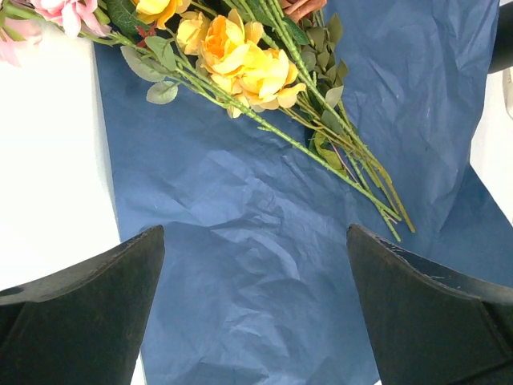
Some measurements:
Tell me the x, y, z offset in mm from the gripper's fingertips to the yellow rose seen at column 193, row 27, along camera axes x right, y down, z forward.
(-53, -158, 112)
